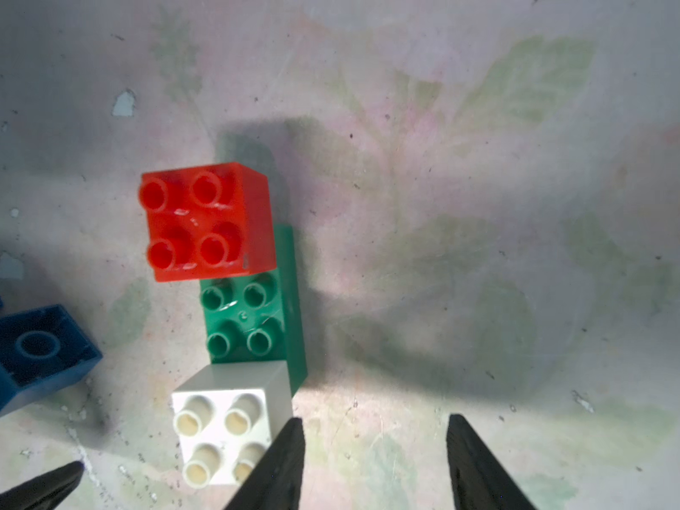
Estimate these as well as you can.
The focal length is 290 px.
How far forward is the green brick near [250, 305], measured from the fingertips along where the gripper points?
That'd be 2.0 cm.
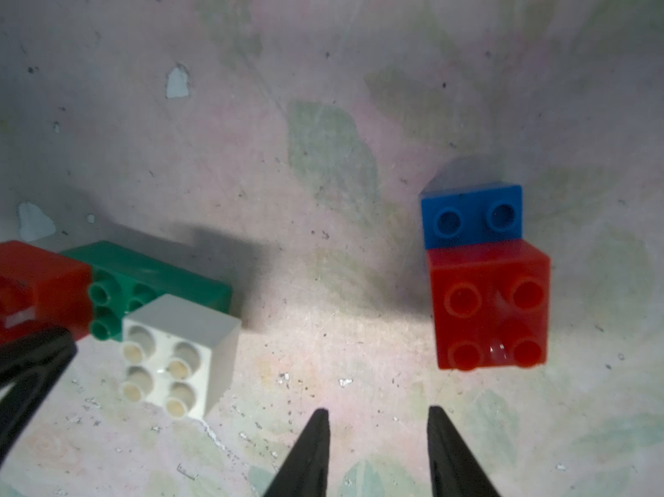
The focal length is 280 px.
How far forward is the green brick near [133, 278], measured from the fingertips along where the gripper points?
That'd be 3.2 cm.
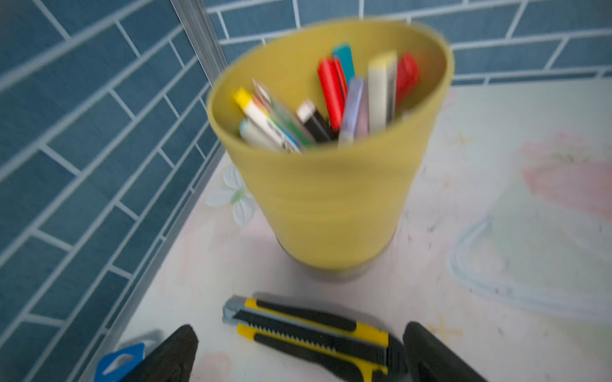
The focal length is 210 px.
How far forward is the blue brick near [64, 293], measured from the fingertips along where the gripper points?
That'd be 10.2 cm.
